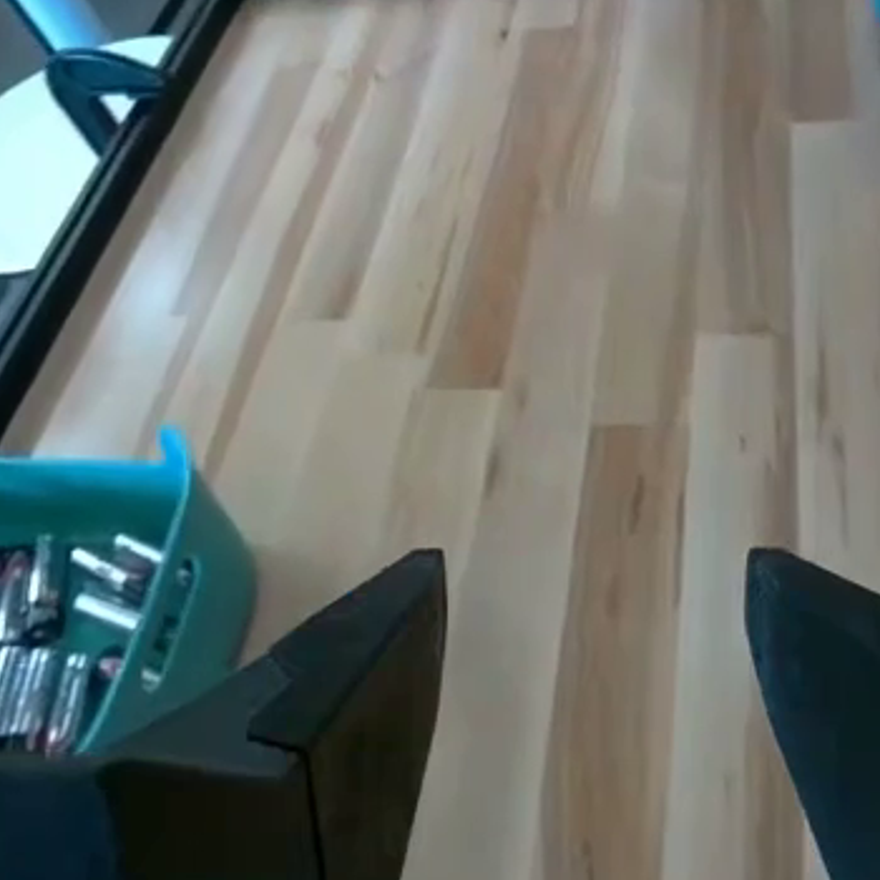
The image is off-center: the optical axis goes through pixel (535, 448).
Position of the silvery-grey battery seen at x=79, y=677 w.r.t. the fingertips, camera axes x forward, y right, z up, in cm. (22.1, -19.6, -7.5)
